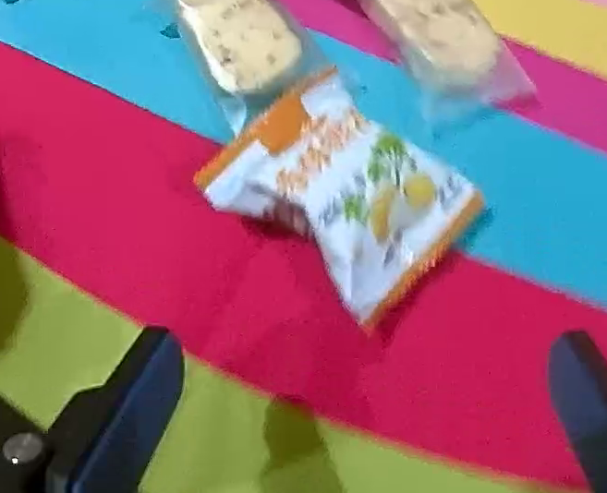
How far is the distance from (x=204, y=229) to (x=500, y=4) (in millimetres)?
160

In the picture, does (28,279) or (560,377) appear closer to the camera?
(560,377)

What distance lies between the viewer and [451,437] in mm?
146

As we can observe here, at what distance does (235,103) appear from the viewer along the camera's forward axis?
0.578 ft

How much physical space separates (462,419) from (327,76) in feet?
0.356

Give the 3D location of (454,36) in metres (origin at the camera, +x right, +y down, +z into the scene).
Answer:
(0.054, -0.076, 0.192)

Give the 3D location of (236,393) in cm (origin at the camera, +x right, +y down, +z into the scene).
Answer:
(-1.8, 3.9, 14.8)

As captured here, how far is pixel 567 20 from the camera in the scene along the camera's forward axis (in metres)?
0.220

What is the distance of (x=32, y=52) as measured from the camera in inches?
7.54

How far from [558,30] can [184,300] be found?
18.8 cm

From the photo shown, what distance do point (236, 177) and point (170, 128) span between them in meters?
0.039

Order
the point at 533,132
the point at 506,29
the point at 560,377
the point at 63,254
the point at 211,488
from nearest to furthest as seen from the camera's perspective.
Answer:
the point at 560,377 < the point at 211,488 < the point at 63,254 < the point at 533,132 < the point at 506,29

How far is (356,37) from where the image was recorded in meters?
0.205

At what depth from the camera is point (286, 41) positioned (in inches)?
6.91

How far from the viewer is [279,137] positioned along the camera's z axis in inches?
6.32

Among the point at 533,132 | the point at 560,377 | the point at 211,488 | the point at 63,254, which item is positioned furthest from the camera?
the point at 533,132

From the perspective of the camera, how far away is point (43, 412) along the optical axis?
140 mm

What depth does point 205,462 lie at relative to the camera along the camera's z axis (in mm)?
140

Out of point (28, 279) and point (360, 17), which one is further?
point (360, 17)

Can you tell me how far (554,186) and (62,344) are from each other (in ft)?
0.539

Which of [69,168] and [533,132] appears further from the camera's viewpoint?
[533,132]

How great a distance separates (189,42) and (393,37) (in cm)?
7.3

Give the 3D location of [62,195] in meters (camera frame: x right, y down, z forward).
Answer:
(-0.076, -0.015, 0.168)
